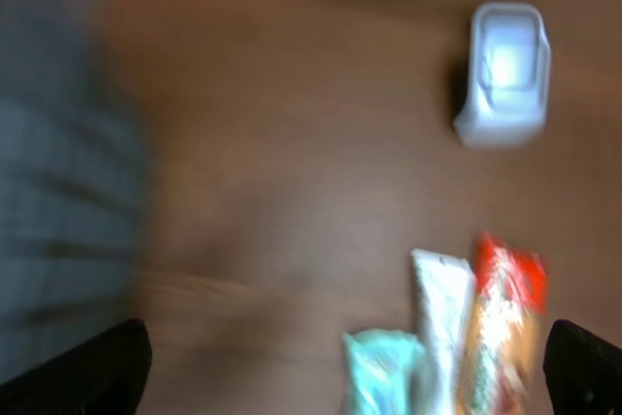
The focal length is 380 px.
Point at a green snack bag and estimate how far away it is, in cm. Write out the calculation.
Pixel: (384, 352)
Opposite edges: (349, 372), (412, 372)
Span in pixels = 412 - 349 = 63 px
Real span ≈ 6.8 cm
Distance = focal length · real span / span in pixels = 380 · 6.8 / 63 = 41.0 cm
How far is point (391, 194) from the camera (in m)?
0.456
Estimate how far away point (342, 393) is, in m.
0.412
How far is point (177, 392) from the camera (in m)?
0.386
